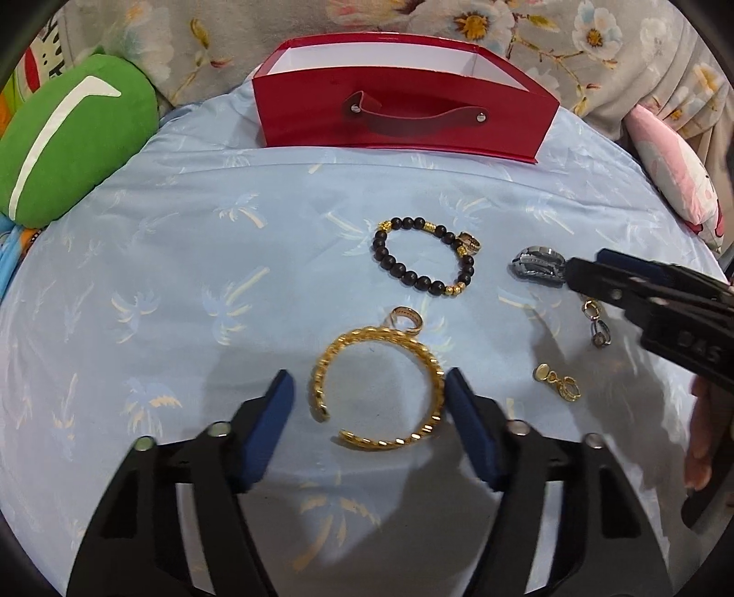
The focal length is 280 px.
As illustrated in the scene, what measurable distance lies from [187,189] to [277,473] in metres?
0.255

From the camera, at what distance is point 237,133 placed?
283 mm

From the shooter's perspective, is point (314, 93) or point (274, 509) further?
point (314, 93)

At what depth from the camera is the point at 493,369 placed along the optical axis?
0.132 m

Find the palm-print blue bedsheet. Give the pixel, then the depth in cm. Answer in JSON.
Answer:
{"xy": [184, 276], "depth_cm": 16.1}

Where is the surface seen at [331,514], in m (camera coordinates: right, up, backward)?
(-0.014, -0.089, -0.091)

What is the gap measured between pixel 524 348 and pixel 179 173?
0.353 m

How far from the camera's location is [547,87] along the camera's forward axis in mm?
406

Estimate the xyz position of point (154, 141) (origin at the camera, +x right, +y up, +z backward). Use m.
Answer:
(-0.330, 0.245, -0.296)

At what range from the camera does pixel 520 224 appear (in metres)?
0.204

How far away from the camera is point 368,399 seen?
0.123 metres

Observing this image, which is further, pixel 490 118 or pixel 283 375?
pixel 490 118

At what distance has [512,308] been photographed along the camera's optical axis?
155mm

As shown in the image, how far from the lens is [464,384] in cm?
10.3

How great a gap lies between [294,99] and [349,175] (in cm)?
10.3

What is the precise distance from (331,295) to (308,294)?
13 millimetres

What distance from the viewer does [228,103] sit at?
0.322 m

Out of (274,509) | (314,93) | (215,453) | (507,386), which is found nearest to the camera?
(215,453)
